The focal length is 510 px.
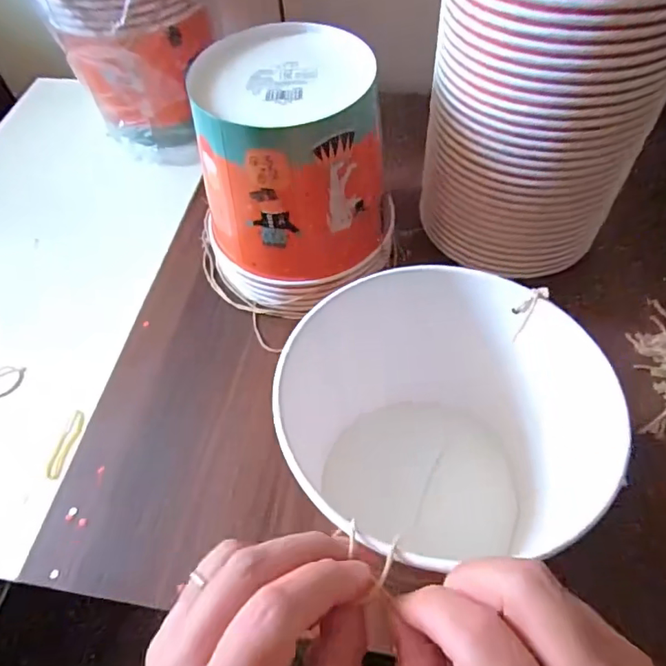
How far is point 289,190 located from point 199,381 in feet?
0.572

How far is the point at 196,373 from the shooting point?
427 millimetres

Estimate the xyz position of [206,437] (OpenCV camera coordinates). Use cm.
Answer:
(-9.8, 8.1, 39.9)

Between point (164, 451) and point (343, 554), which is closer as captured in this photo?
point (343, 554)

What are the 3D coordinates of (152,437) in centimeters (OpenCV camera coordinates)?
(-14.0, 8.1, 39.8)

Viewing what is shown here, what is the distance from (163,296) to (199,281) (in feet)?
0.117

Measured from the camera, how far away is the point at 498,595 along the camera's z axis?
0.165 m

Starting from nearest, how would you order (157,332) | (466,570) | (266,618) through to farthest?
(266,618), (466,570), (157,332)

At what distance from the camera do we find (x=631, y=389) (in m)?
0.397

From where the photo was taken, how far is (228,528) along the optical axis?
0.363 metres

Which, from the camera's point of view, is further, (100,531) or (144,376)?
(144,376)

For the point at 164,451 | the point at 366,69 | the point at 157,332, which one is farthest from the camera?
the point at 157,332

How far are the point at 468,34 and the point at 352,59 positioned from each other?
0.275 ft

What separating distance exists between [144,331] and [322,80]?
0.252m

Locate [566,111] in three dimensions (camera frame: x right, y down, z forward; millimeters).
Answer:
(163, -155, 359)

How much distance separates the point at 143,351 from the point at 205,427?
93 millimetres

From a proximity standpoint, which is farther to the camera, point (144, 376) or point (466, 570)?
point (144, 376)

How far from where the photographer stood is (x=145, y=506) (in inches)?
14.59

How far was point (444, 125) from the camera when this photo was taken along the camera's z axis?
0.419 meters

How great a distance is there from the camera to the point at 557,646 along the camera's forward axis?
0.150 m

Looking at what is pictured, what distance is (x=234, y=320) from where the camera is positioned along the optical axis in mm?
447

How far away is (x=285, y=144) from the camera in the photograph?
0.334 meters

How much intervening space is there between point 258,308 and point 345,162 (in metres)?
0.156
